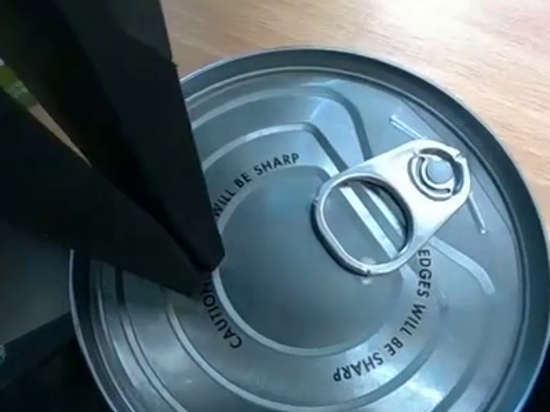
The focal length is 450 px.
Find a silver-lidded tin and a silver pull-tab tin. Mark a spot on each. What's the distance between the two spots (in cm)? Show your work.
Silver-lidded tin: at (338, 372), depth ≈ 7.6 cm
Silver pull-tab tin: at (421, 171), depth ≈ 8.3 cm
Difference across the image ≈ 3.9 cm
Depth difference = 8.3 - 7.6 = 0.7 cm
Distance = sqrt(difference across the image^2 + depth difference^2) = sqrt(3.9^2 + 0.7^2) = 4.0 cm
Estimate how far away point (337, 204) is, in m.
0.082
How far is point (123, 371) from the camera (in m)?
0.074
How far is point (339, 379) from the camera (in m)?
0.076
